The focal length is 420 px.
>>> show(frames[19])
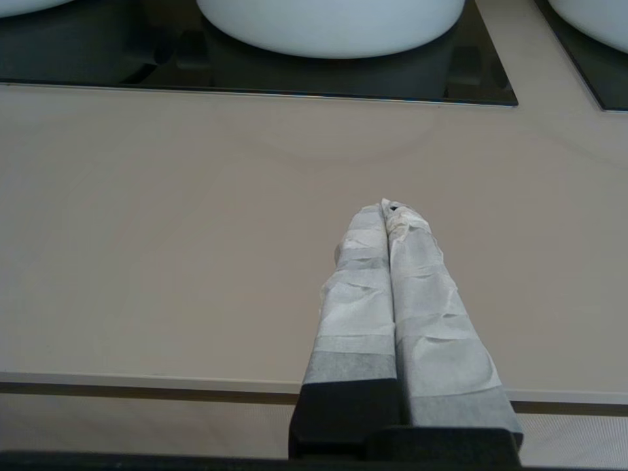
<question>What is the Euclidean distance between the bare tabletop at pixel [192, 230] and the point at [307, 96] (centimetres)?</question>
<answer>roughly 16.0 cm</answer>
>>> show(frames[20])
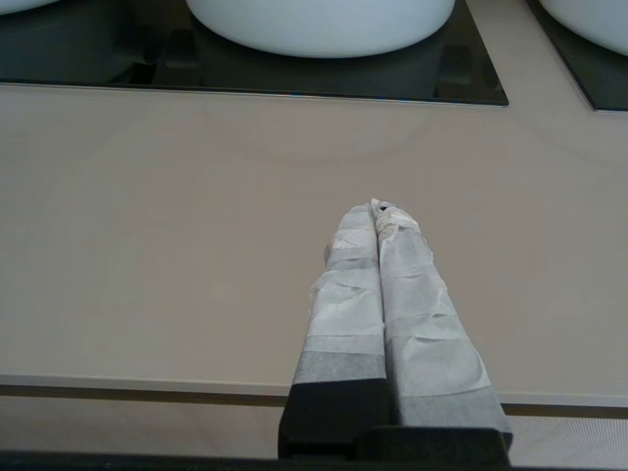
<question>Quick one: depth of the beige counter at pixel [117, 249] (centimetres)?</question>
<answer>roughly 25.2 cm</answer>
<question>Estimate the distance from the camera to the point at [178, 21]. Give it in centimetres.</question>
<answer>roughly 44.0 cm</answer>
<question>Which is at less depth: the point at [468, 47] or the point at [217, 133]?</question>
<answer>the point at [217, 133]</answer>
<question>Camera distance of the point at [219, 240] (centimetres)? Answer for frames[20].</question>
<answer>roughly 25.3 cm</answer>
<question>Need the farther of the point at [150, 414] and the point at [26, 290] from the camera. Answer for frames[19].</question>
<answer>the point at [26, 290]</answer>
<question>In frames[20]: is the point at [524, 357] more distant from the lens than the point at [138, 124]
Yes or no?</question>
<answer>no</answer>
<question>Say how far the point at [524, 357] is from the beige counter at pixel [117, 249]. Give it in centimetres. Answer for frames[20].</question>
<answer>roughly 23.1 cm</answer>
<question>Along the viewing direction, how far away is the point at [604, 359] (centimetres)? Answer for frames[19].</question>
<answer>roughly 19.8 cm</answer>
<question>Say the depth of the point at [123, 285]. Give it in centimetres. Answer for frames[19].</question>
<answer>roughly 24.0 cm</answer>
